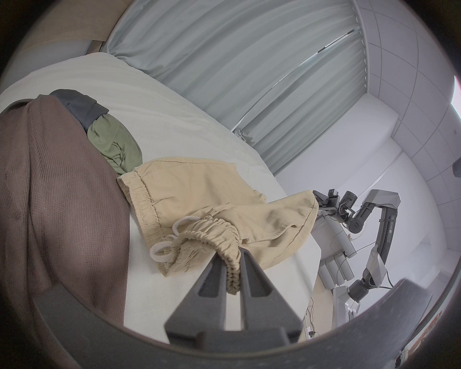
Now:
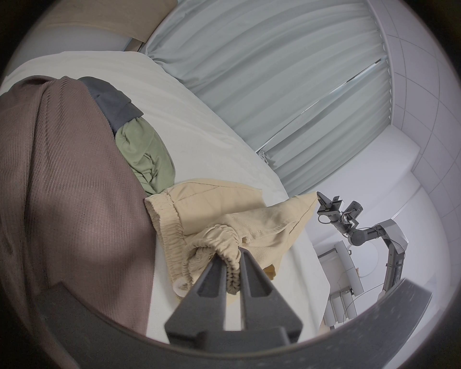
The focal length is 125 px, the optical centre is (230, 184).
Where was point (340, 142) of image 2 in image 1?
[315, 112]
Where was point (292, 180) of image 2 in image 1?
[272, 154]
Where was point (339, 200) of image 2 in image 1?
moved
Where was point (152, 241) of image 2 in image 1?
[126, 211]
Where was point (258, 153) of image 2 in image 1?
[234, 132]
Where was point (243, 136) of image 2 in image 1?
[216, 117]
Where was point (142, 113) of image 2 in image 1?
[107, 110]
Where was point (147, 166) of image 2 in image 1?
[116, 152]
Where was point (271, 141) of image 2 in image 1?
[245, 118]
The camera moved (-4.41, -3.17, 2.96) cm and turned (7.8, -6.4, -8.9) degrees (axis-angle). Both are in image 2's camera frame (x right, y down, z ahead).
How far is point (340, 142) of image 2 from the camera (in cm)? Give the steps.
In image 1: (315, 112)
Lens distortion: too large to triangulate
Estimated depth ≈ 134.8 cm
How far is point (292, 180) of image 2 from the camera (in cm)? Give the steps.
In image 1: (272, 154)
Lens distortion: small
Corrected for the turn = (272, 154) rotated by (-7.8, 6.4, 8.9) degrees = (290, 179)
Disparity in x = 290 - 292 = -2 px, too small to triangulate
Estimated depth ≈ 174.9 cm
